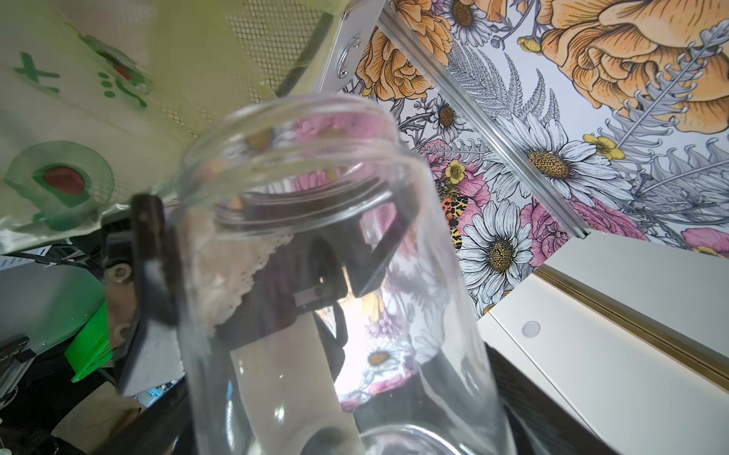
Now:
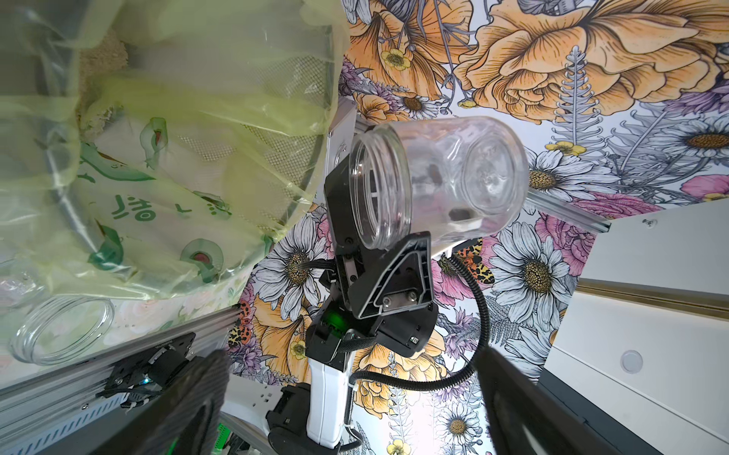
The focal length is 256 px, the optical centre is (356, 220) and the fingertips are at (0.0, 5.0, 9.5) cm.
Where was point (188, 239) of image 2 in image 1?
[38, 138]
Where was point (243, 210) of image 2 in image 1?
[173, 101]
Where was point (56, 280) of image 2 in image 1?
out of view
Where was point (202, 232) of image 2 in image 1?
[73, 128]
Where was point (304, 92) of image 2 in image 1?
out of view
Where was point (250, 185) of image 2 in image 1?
[196, 62]
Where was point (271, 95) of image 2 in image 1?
out of view
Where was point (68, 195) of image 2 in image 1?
out of view
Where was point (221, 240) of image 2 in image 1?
[113, 149]
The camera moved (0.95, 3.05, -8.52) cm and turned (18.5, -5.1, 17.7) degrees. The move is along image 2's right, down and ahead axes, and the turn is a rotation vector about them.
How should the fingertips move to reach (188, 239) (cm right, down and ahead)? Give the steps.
In image 1: (38, 138)
Lens distortion: small
With the camera's turn undone = (38, 138) rotated by (-18.5, 5.1, -17.7) degrees = (91, 313)
Shift in x = 91 − 188 = -97 px
Pixels from centre = 91 − 356 = -265 px
Depth = (focal length × move right − pixels from centre × move ahead) ÷ shift = (256 × 0.95 − (-265) × (-8.52)) ÷ (-97) = (243.2 − 2257.8) ÷ (-97) = -2014.6 ÷ (-97) = 20.8 cm
Right of the camera = (x − centre x) × depth ÷ focal length = (188 − 356) × 20.8 ÷ 256 = -13.7 cm
Down from the camera = (y − centre y) × depth ÷ focal length = (239 − 220) × 20.8 ÷ 256 = 1.5 cm
From the fingertips = (right, down, depth) − fingertips = (-13.7, 1.5, 20.8) − (0.0, 5.0, 9.5) = (-13.7, -3.5, 11.3) cm
Would closing now pinch that exact spot? no
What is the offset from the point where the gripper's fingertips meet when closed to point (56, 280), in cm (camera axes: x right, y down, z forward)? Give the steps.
In image 1: out of view, so can't triangulate
Depth by eye ≈ 11.9 cm
Right of the camera = (x − centre x) × depth ÷ focal length = (56 − 356) × 11.9 ÷ 256 = -13.9 cm
Down from the camera = (y − centre y) × depth ÷ focal length = (280 − 220) × 11.9 ÷ 256 = 2.8 cm
From the fingertips = (right, down, depth) − fingertips = (-13.9, 2.8, 11.9) − (0.0, 5.0, 9.5) = (-13.9, -2.2, 2.4) cm
Would closing now pinch that exact spot? no
